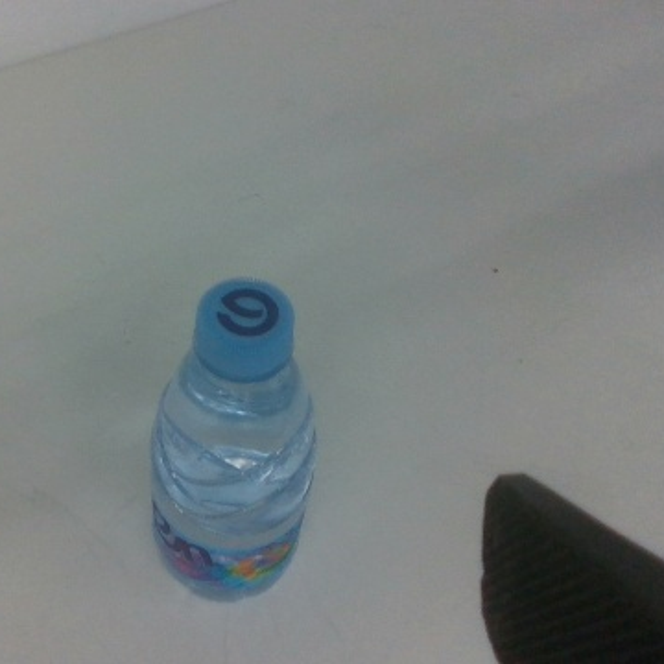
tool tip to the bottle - 18.0 cm
